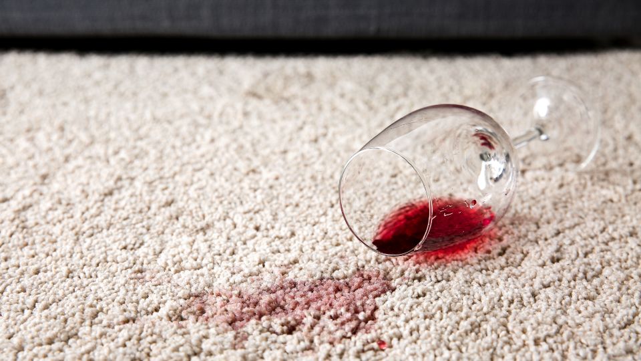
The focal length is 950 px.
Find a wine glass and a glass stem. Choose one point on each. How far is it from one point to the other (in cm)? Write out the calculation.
Wine glass: at (457, 169), depth ≈ 58.7 cm
Glass stem: at (529, 137), depth ≈ 69.5 cm
Gap across the image ≈ 7.3 cm
Depth gap = 69.5 - 58.7 = 10.8 cm
Straight-line distance = √(gap across the image² + depth gap²) = √(7.3² + 10.8²) = 13.0 cm
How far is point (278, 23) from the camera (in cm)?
90.8
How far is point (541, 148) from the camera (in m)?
0.718
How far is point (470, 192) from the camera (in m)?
0.586
